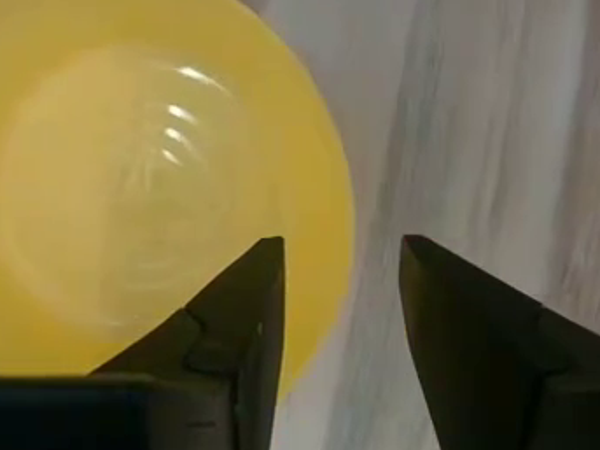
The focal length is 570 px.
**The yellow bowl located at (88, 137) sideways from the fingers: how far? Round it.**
left: 7cm

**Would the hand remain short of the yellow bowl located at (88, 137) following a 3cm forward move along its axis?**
yes

